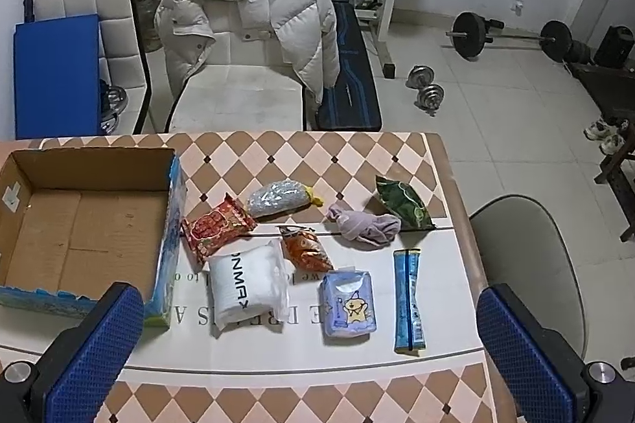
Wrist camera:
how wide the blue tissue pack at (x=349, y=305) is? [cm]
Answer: 8.7 cm
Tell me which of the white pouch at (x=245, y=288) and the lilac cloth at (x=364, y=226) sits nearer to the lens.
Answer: the white pouch
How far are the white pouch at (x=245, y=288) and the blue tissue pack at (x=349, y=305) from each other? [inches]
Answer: 6.6 in
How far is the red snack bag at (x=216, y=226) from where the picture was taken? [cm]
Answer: 66.0 cm
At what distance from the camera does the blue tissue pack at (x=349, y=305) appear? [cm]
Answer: 60.8 cm
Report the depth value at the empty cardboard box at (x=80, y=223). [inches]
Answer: 25.6 in
